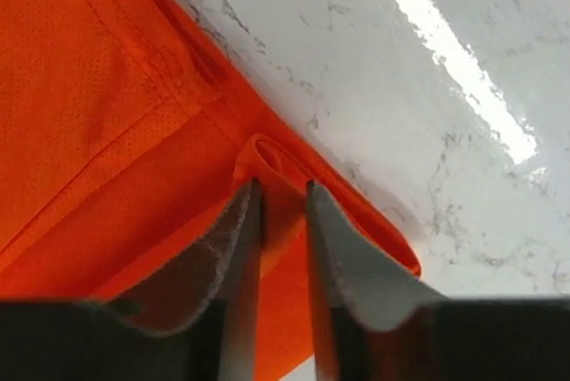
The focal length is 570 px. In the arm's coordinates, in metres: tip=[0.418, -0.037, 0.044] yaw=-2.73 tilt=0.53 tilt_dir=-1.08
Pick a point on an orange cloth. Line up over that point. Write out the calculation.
Orange cloth: at (37, 129)
Where the gripper would land: (281, 196)
Gap right in the picture ~ -0.075 m
Gap up in the picture ~ 0.010 m
Picture right, in the arm's axes = (cos(yaw), sin(yaw)) = (cos(-2.73), sin(-2.73)) = (-0.916, -0.400)
Picture up, in the arm's axes = (-sin(yaw), cos(yaw)) = (0.400, -0.916)
Move = gap right * picture right + gap up * picture up = -0.075 * (-0.916, -0.400) + 0.010 * (0.400, -0.916) = (0.073, 0.021) m
New position = tip + move = (0.418, -0.037) + (0.073, 0.021) = (0.491, -0.016) m
Length of the move = sqrt(0.073**2 + 0.021**2) = 0.076 m
Already lined up (within 0.02 m)? 0.076 >= 0.02, so no
